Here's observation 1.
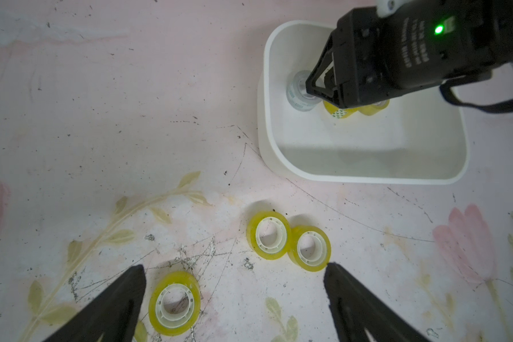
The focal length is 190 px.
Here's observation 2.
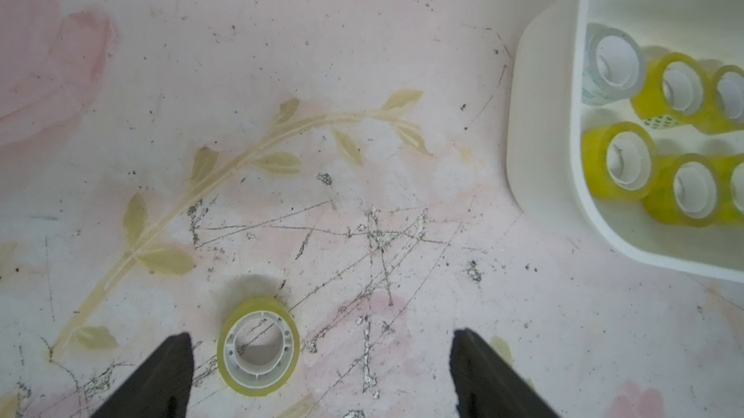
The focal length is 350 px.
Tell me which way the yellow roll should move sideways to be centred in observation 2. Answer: left
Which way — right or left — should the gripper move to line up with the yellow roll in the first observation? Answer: left
